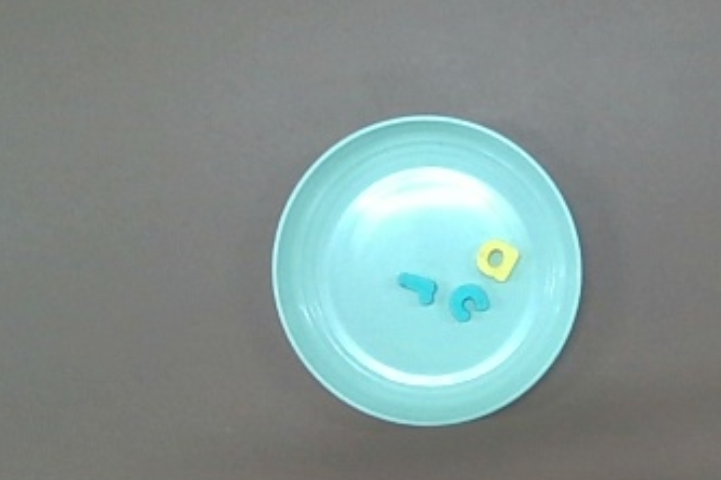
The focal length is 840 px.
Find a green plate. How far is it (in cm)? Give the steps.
Pixel: (406, 325)
Edges: (426, 117), (426, 424)
Apparent size = 424 - 117 = 307 px
Physical size ≈ 19.7 cm
Distance from the camera = focal length × physical size / apparent size = 840 × 19.7 / 307 = 53.9 cm
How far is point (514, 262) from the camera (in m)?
0.547
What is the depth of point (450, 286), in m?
0.554
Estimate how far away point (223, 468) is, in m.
0.577
